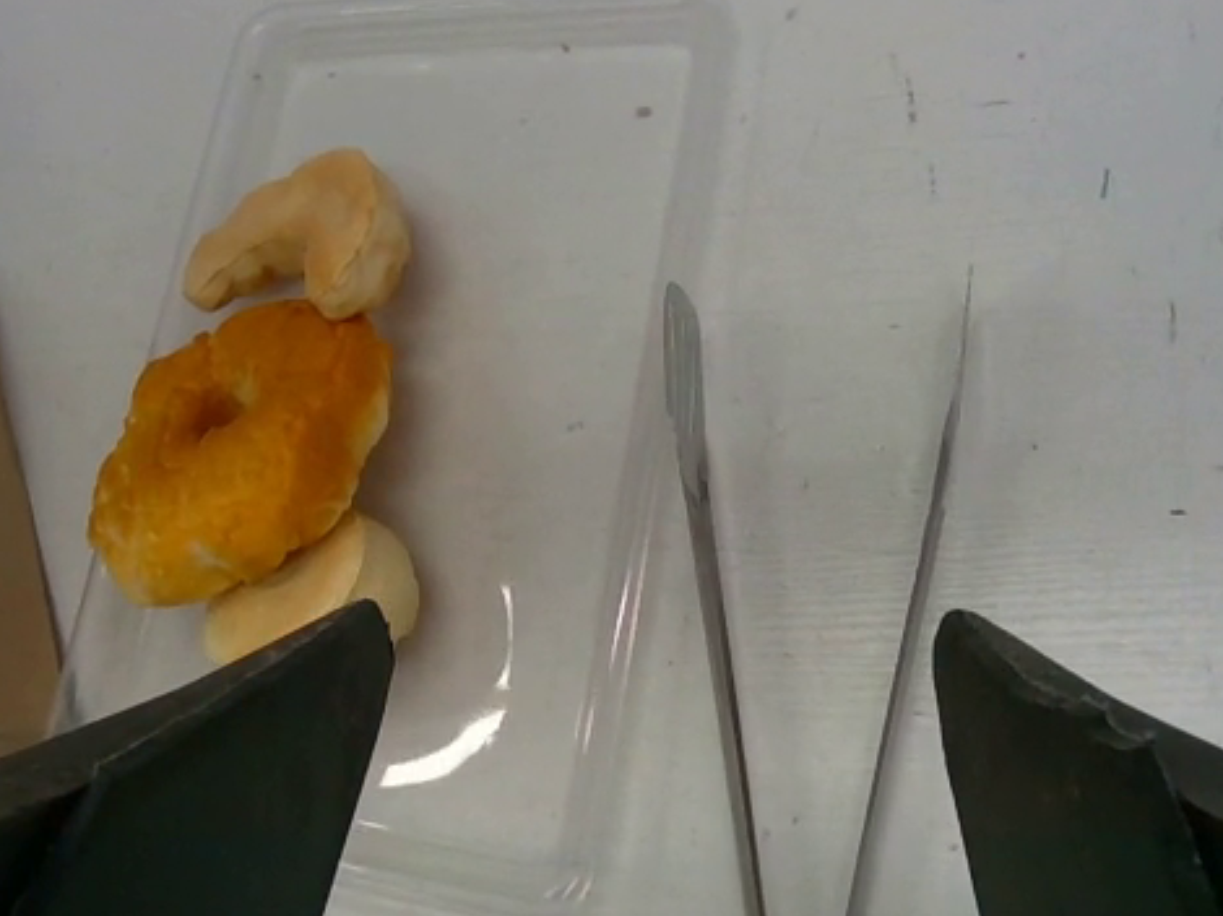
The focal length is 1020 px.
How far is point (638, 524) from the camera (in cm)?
38.9
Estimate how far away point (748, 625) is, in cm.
37.0
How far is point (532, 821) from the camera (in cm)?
37.4
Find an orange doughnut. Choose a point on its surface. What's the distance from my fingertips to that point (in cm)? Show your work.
Where the fingertips would meet: at (657, 633), depth ≈ 14.9 cm
Orange doughnut: at (251, 428), depth ≈ 35.7 cm
Ahead = object depth − fingertip depth = 35.7 − 14.9 = 20.8 cm
Right of the fingertips ≈ -15.2 cm
Down from the fingertips ≈ -4.9 cm
Distance = √(ahead² + right² + down²) = √(20.8² + (-15.2)² + (-4.9)²) = 26.2 cm
